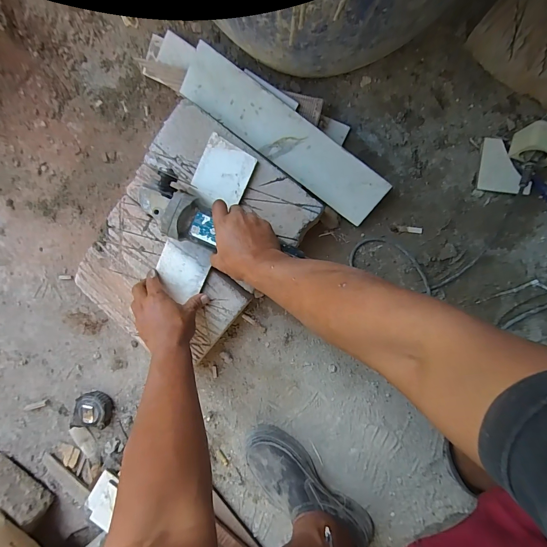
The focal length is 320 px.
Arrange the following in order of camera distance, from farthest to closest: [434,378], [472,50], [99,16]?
[99,16] → [472,50] → [434,378]

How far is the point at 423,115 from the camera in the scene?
1.847ft

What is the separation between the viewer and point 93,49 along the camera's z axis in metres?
0.614

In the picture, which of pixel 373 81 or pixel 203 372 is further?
pixel 203 372

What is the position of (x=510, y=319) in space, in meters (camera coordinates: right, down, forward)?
(0.407, 0.079, 0.551)

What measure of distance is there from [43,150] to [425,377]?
2.582 feet

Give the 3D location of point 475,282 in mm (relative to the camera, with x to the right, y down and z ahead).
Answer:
(357, 15, 567)

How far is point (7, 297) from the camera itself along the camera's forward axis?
27.21 inches

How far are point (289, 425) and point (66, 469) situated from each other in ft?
1.658

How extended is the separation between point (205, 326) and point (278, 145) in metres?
0.345

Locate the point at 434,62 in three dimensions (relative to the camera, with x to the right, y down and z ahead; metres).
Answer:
(0.272, -0.357, 0.541)

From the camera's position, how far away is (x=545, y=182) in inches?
21.58

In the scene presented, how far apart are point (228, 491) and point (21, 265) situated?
0.640 m

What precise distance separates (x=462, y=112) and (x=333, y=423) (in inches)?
23.77

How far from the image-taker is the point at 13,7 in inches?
22.11

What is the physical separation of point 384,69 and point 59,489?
3.477 feet

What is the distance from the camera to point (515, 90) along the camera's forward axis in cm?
52.0

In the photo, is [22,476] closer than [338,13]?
No

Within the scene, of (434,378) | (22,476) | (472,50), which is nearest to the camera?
(434,378)

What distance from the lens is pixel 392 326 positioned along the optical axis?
25.8 cm

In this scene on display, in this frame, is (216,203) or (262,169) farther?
(262,169)

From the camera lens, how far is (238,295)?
56.4 centimetres

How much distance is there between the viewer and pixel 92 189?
0.654m
